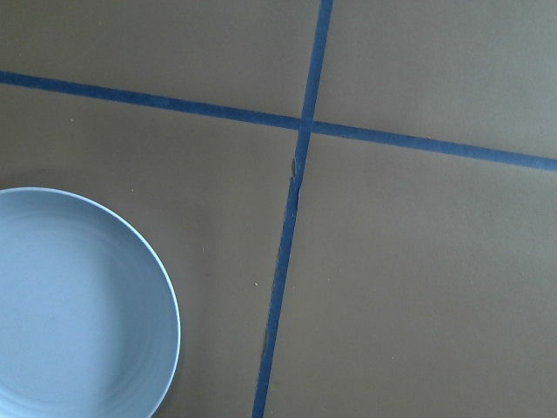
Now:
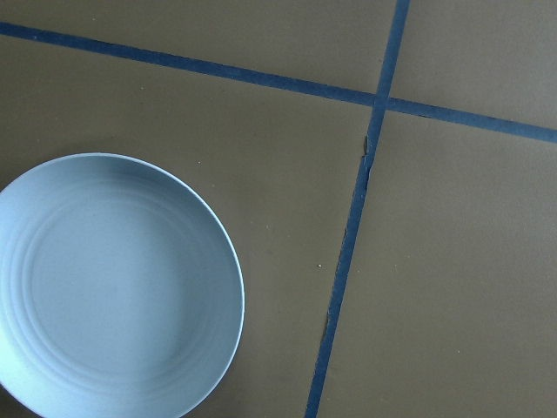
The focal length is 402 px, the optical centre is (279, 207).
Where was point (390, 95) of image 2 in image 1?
[314, 119]
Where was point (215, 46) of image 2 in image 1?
[142, 77]
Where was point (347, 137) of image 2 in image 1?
[276, 160]
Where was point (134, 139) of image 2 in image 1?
[67, 170]
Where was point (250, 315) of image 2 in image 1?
[191, 337]
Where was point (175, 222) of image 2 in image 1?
[111, 250]
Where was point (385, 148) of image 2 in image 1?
[313, 169]
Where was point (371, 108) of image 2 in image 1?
[297, 131]
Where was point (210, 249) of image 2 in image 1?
[146, 275]
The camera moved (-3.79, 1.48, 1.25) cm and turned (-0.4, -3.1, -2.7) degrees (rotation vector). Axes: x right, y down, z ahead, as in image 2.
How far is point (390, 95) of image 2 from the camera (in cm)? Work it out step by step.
Match in image 1: (314, 119)
Lens distortion: small
Without the rotation = (314, 119) rotated by (0.4, 3.1, 2.7) degrees = (340, 118)
Shift in x = 340 − 390 = -50 px
Pixels from centre = 340 − 279 = 61 px
Depth = (focal length × move right − pixels from centre × move ahead) ÷ shift = (402 × (-3.79) − 61 × 1.25) ÷ (-50) = (-1523.58 − 76.25) ÷ (-50) = -1599.83 ÷ (-50) = 32.0 cm
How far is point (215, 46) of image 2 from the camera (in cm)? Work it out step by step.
Match in image 1: (142, 77)
Lens distortion: small
Without the rotation = (142, 77) rotated by (0.4, 3.1, 2.7) degrees = (172, 70)
Shift in x = 172 − 215 = -43 px
Pixels from centre = 172 − 279 = -107 px
Depth = (focal length × move right − pixels from centre × move ahead) ÷ shift = (402 × (-3.79) − (-107) × 1.25) ÷ (-43) = (-1523.58 − (-133.75)) ÷ (-43) = -1389.83 ÷ (-43) = 32.3 cm
